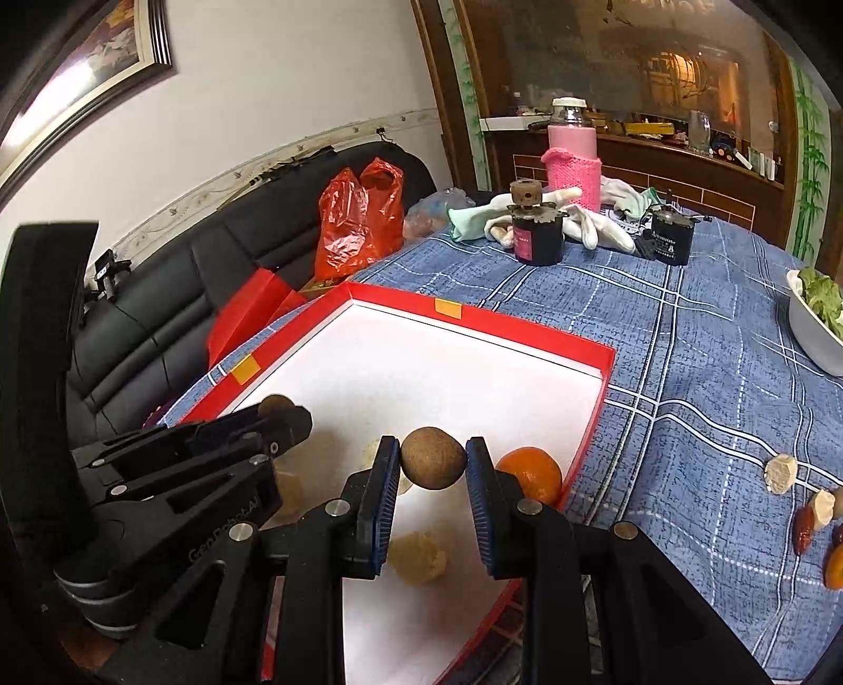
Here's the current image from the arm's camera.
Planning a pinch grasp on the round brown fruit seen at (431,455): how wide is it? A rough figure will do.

24 millimetres

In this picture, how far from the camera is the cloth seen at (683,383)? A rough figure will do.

180 millimetres

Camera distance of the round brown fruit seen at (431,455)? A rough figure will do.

109 millimetres

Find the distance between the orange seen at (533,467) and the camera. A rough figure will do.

136 millimetres

